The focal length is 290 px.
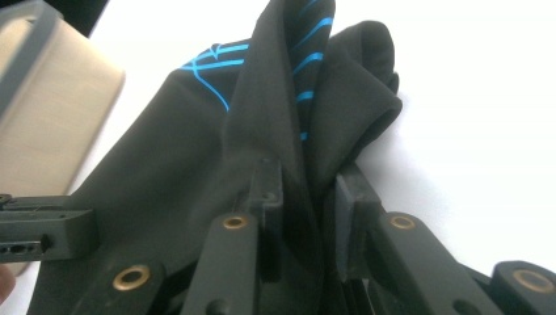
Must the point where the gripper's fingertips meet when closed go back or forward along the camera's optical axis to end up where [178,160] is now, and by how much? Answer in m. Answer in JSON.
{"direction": "forward", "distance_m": 0.043}

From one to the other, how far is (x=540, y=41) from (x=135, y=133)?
0.212 metres

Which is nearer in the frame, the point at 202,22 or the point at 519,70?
the point at 519,70

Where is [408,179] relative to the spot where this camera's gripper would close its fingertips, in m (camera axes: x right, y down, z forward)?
(0.055, 0.002, 0.026)

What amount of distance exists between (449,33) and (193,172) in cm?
15.8

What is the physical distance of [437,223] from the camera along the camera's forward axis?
12.5 cm

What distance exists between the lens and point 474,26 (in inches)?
5.86

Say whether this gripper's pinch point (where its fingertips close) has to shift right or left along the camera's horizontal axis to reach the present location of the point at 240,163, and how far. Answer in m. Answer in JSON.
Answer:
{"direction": "left", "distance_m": 0.024}

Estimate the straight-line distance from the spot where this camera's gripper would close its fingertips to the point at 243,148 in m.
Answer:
0.026

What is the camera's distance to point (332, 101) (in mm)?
94

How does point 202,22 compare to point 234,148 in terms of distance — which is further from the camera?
point 202,22

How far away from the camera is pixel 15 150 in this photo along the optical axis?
24.6 cm

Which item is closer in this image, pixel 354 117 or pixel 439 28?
pixel 354 117

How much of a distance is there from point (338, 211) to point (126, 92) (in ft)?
0.981

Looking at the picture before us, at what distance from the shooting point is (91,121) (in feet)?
0.963

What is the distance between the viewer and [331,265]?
0.278 ft

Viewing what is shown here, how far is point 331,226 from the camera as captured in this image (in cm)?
8.7

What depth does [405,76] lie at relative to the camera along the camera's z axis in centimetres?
15.7

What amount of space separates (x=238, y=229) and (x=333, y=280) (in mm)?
35

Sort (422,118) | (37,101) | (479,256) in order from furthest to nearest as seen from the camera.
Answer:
(37,101), (422,118), (479,256)

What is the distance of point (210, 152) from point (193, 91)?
0.126ft

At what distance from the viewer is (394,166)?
0.470ft

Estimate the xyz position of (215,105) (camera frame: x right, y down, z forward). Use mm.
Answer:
(-35, -30, 161)

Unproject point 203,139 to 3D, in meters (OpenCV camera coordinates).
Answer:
(-0.041, -0.010, 0.160)

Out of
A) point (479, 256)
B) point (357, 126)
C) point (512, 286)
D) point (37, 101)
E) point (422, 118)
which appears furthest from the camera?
point (37, 101)

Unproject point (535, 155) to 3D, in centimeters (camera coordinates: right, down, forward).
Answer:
(10.8, -0.1, 11.7)
